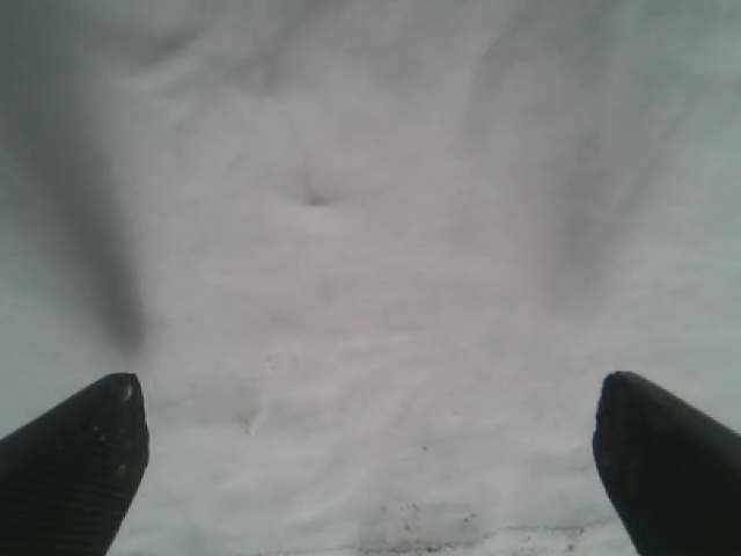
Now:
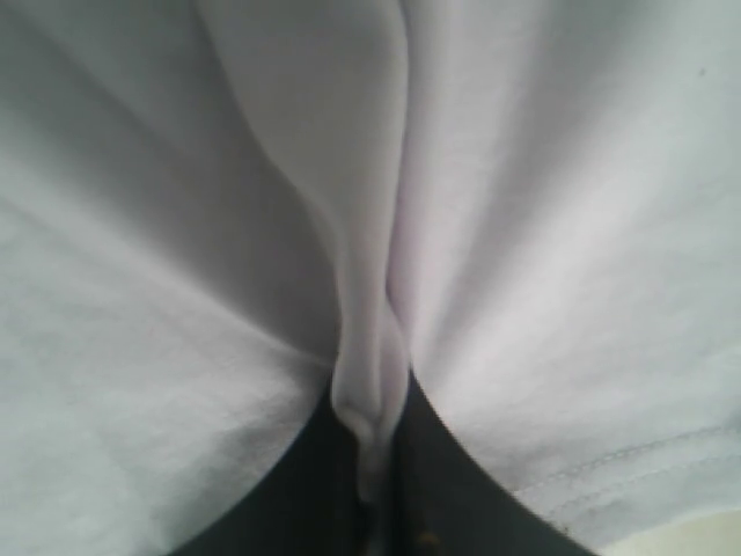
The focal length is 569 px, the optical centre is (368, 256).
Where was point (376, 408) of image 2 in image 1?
moved
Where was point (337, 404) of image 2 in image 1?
on the gripper
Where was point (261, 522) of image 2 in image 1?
on the gripper
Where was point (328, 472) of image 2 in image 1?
on the gripper
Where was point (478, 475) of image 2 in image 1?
on the gripper
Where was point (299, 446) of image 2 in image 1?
on the gripper
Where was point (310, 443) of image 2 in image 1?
on the gripper
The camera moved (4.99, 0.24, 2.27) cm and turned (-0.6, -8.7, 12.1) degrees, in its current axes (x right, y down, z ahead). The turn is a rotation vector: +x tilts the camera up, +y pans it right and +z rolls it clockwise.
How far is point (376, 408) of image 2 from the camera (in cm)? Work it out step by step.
Same point in image 1: it moved, so can't triangulate
Depth ~ 10.1 cm
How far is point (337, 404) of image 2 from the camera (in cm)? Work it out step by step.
Same point in image 1: it moves with the camera, so can't triangulate
Depth ~ 9.9 cm
